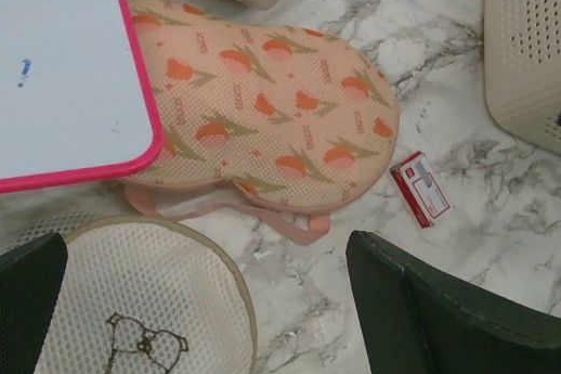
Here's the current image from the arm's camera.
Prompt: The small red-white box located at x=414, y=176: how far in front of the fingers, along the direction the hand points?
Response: About 9.0 inches along the axis.

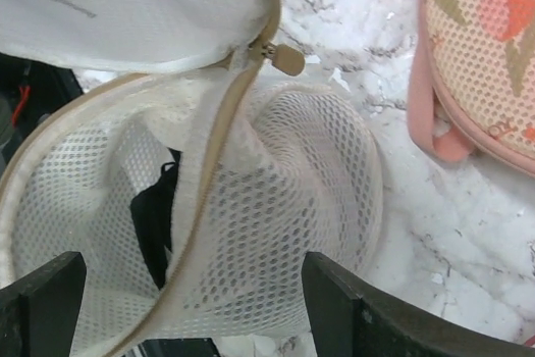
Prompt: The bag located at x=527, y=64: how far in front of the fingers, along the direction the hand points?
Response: About 3.2 inches along the axis.

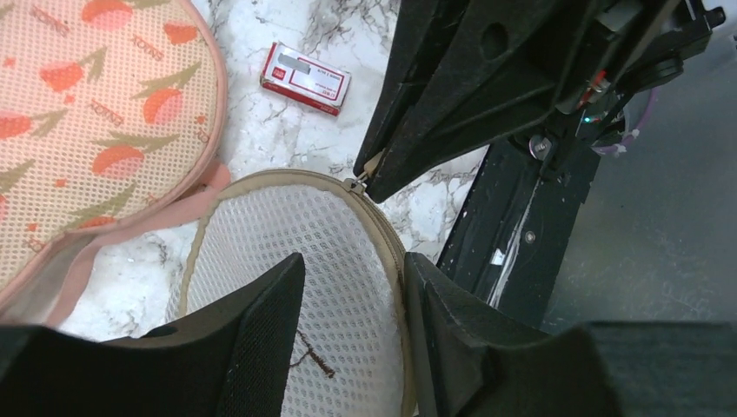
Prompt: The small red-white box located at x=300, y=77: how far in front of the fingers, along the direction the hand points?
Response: About 8.4 inches along the axis.

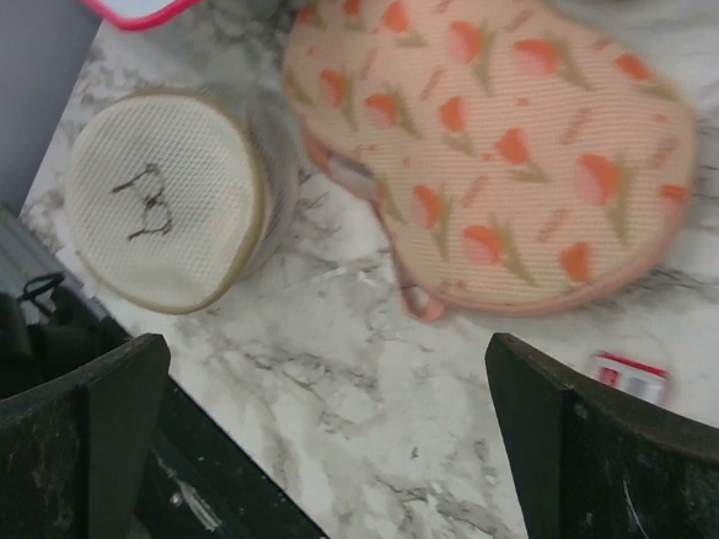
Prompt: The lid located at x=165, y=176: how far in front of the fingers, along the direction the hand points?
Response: About 8.8 inches along the axis.

